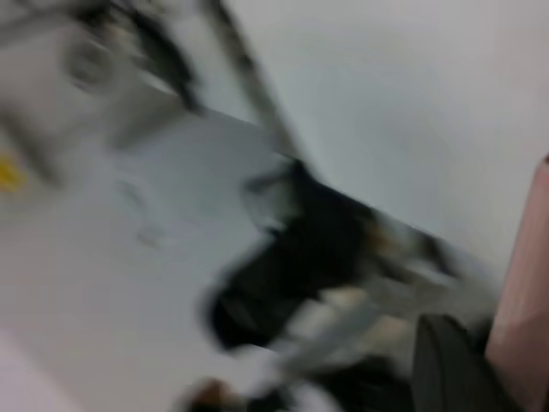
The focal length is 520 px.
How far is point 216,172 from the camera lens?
3136 mm

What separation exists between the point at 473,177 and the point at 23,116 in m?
2.76

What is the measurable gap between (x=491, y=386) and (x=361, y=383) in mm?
1130

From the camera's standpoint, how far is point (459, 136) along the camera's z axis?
450 mm

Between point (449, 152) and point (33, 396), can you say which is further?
point (33, 396)

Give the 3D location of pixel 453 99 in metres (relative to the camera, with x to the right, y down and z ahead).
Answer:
(0.150, -0.091, 0.429)

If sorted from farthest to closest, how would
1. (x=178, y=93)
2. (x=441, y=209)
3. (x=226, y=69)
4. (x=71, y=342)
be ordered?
1. (x=71, y=342)
2. (x=178, y=93)
3. (x=226, y=69)
4. (x=441, y=209)

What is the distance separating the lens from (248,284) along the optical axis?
2.58 metres

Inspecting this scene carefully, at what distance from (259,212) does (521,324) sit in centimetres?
300.0

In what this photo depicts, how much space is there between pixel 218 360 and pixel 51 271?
1085 mm

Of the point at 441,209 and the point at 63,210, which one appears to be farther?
the point at 63,210

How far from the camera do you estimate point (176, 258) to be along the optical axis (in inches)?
125.29

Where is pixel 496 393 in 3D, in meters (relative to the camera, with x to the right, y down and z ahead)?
(0.038, 0.031, 0.089)

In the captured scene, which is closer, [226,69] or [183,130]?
[226,69]

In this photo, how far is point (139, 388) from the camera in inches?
108.58

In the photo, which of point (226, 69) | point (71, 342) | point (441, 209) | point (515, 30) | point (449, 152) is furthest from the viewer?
point (71, 342)

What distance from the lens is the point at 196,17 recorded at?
3.964ft

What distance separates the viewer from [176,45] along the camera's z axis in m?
1.53

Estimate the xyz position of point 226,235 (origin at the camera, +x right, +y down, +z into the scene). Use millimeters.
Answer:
(-272, 152, 3212)

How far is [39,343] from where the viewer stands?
2941 mm

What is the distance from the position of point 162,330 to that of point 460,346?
9.698 ft

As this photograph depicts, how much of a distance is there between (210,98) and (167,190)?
1583 millimetres

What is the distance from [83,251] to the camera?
304.5 cm
